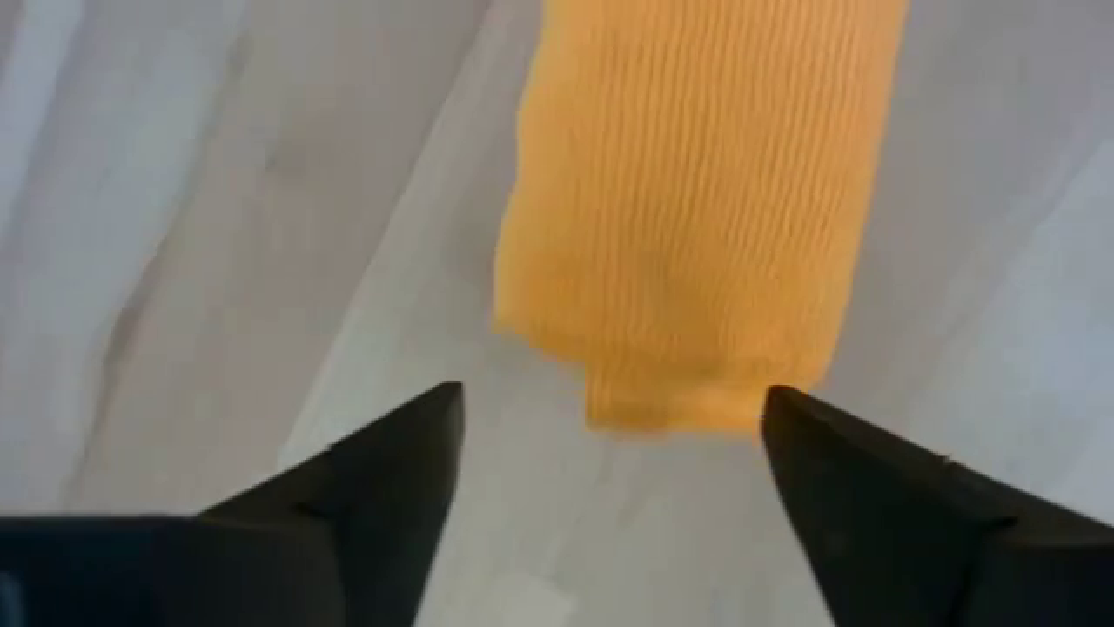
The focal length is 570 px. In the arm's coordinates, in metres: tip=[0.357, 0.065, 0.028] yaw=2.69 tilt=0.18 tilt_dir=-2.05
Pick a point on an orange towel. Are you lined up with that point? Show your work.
Orange towel: at (702, 119)
Going straight down, the gripper lands at: (611, 407)
Offset right in the picture ~ 0.015 m
Offset up in the picture ~ 0.055 m
Picture right, in the arm's axes = (cos(yaw), sin(yaw)) = (cos(2.69), sin(2.69)) = (-0.900, 0.436)
Picture up, in the arm's axes = (-sin(yaw), cos(yaw)) = (-0.436, -0.900)
Move = offset right * picture right + offset up * picture up = 0.015 * (-0.900, 0.436) + 0.055 * (-0.436, -0.900) = (-0.037, -0.043) m
Goal = tip + move = (0.357, 0.065) + (-0.037, -0.043) = (0.320, 0.022) m
Length of the move = sqrt((-0.037)**2 + (-0.043)**2) = 0.057 m
Lined up (within 0.02 m)? 0.057 >= 0.02, so no
